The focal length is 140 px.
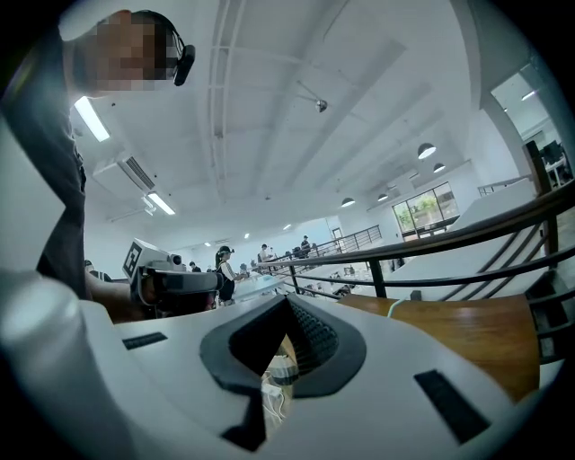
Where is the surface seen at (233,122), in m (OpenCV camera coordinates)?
(-0.993, -1.956, 2.032)

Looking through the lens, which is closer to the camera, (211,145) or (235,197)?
(211,145)

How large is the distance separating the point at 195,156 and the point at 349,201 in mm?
4805

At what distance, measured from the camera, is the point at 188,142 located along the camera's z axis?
195.1 cm

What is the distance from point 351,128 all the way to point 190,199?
4986mm

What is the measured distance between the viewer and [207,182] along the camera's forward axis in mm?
3288

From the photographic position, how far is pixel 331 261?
1144mm

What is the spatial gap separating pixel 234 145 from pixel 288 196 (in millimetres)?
2950

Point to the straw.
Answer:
[390, 309]

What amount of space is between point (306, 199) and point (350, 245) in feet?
9.40

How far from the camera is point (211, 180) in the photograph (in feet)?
10.22

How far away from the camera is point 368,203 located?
240.80 inches

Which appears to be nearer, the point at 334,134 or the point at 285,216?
the point at 334,134

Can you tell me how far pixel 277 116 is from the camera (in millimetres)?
2235

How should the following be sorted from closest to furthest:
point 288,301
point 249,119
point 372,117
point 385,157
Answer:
point 288,301 < point 249,119 < point 372,117 < point 385,157

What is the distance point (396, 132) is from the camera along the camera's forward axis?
2.83 metres

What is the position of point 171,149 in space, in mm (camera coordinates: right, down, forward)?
(-2214, -1506, 1893)

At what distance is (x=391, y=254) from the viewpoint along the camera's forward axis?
64.9 centimetres
